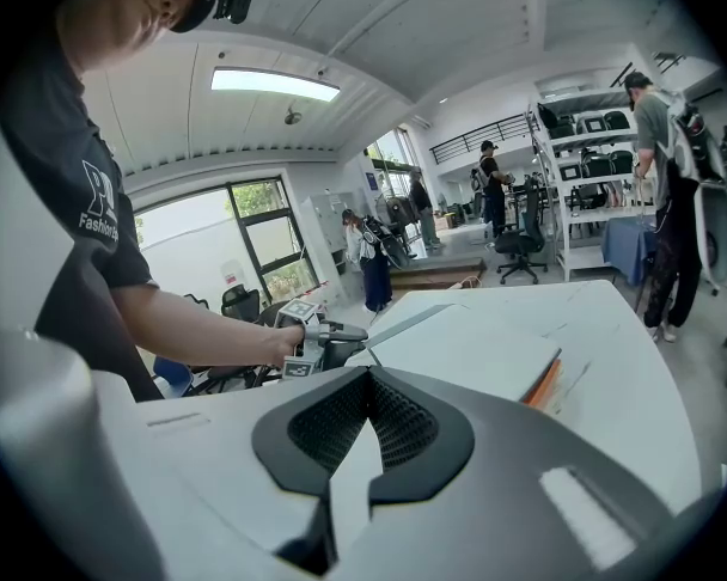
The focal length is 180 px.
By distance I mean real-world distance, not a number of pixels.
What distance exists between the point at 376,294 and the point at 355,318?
0.457 metres

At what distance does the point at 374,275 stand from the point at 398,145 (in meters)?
4.518

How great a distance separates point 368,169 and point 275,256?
9.849 feet

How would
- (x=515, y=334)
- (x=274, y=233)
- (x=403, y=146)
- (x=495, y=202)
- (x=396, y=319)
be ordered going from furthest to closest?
(x=403, y=146), (x=274, y=233), (x=495, y=202), (x=396, y=319), (x=515, y=334)

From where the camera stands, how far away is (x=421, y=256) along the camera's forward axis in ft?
11.006

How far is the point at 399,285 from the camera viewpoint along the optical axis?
2934 millimetres

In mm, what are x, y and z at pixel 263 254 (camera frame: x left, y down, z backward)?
(1651, -586, -2748)

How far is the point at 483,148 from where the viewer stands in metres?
2.032

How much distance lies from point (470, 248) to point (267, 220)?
11.605ft

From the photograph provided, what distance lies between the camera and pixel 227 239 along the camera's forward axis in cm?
235.3

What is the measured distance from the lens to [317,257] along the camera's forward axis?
2991 millimetres

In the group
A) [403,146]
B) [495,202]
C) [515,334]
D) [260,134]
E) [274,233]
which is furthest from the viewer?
[403,146]

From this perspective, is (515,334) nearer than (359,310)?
Yes

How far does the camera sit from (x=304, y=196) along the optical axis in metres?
2.861

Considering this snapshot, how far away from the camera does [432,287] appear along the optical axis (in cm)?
248.1

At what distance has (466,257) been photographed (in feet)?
8.042

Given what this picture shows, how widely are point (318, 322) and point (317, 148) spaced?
12.231ft

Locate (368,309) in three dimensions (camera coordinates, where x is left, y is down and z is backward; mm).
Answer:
(-75, 261, -2529)

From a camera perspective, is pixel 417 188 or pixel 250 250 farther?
pixel 417 188

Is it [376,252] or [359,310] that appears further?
[359,310]

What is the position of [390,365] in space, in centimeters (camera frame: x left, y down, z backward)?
(-4.0, 11.3, -26.2)

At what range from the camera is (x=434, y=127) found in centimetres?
422.2

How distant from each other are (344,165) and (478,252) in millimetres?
3213
